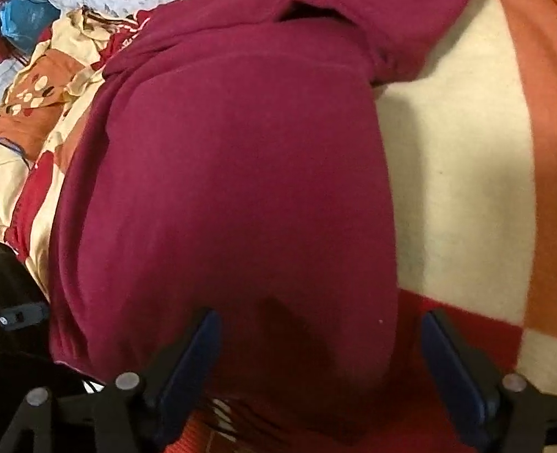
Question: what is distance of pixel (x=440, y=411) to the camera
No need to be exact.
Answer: about 10 cm

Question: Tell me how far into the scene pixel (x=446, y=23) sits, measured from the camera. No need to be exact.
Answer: about 14 cm

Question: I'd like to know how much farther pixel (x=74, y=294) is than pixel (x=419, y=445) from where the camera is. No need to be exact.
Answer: about 14 cm

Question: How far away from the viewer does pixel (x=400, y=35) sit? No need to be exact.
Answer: about 14 cm

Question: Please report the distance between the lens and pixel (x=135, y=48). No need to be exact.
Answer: about 30 cm

